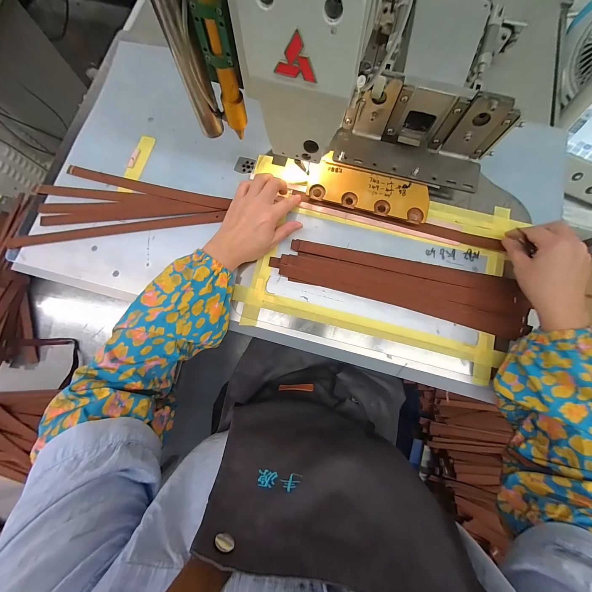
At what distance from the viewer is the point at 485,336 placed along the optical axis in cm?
37.7

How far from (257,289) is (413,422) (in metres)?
0.601

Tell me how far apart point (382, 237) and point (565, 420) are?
0.304 m

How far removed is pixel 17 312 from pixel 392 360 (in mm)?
831

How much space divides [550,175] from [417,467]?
687 millimetres

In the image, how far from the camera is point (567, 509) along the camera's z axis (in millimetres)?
255

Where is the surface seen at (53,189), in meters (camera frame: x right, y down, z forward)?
(-0.387, -0.170, 0.413)

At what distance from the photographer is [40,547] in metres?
0.167

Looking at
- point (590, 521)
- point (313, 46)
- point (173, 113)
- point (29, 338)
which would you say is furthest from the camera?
point (29, 338)

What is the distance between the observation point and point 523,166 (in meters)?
0.474

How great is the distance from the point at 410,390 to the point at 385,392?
0.209m

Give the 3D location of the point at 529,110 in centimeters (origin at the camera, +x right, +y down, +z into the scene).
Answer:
(42.1, -33.4, 46.7)

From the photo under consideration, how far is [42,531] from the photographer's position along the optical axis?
0.176 meters

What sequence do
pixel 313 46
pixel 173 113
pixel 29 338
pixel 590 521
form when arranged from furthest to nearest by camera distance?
1. pixel 29 338
2. pixel 173 113
3. pixel 590 521
4. pixel 313 46

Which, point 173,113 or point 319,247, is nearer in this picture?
point 319,247

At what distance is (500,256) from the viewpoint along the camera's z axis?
15.60 inches

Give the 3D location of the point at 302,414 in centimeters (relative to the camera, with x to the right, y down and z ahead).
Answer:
(0.9, 17.0, 37.2)

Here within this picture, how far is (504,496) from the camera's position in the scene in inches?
12.23

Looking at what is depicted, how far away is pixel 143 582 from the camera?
0.545ft

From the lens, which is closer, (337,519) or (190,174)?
(337,519)

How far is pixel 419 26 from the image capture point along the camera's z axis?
0.363m

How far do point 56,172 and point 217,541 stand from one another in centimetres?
55.6
